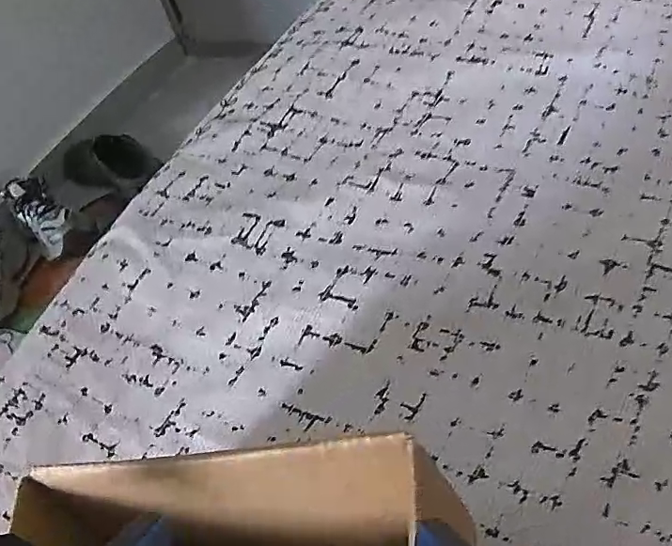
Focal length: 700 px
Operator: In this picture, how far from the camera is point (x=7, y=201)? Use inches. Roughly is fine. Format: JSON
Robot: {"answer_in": 49}
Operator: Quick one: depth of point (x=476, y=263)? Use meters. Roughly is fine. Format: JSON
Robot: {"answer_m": 0.36}
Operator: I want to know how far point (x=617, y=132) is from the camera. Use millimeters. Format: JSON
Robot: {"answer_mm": 409}
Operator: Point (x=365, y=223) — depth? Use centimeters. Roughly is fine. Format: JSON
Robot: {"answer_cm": 41}
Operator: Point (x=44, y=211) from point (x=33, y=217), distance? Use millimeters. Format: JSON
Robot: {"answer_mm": 24}
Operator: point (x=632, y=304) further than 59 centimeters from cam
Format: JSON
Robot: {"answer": false}
